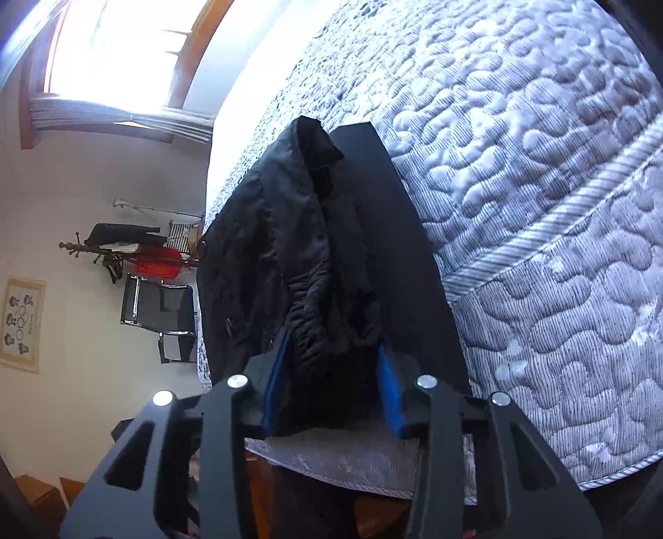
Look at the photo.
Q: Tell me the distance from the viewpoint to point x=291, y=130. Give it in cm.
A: 15.2 centimeters
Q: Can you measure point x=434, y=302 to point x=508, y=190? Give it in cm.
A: 8.0 centimeters
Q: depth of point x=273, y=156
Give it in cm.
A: 15.5 centimeters
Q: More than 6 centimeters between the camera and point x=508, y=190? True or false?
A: True
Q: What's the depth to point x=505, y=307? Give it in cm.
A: 11.8 centimeters
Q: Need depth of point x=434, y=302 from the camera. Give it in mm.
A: 134 millimeters
